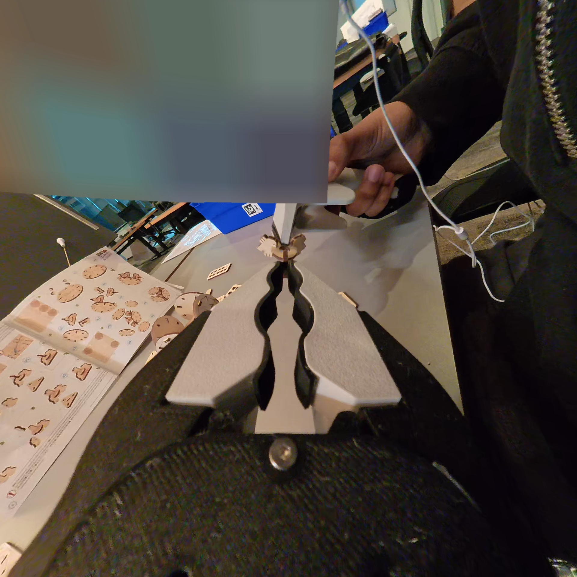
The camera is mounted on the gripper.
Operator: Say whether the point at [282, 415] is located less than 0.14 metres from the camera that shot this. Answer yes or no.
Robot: No
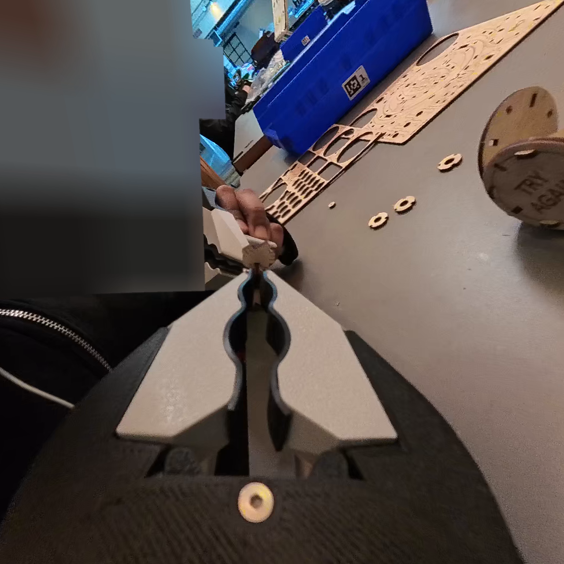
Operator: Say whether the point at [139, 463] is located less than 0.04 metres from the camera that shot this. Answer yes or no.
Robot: No
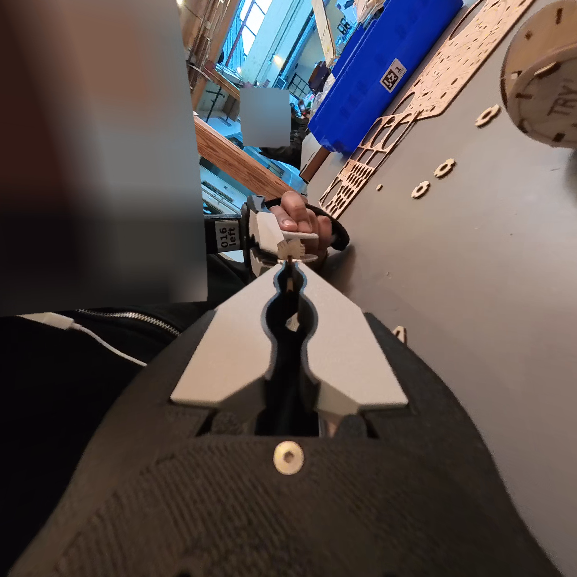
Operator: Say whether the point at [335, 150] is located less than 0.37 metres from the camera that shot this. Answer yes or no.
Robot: No
